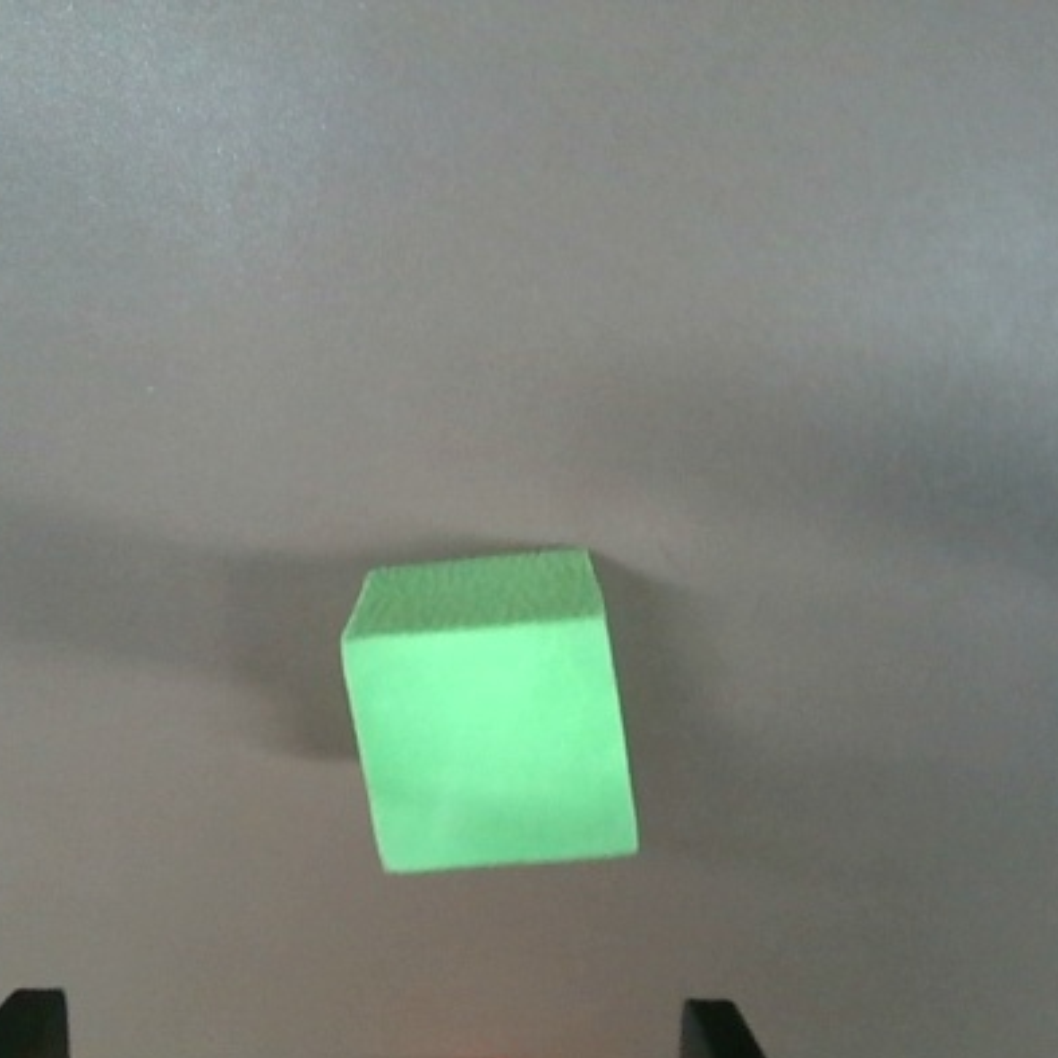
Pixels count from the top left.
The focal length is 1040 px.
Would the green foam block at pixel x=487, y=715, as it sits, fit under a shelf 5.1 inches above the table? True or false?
true
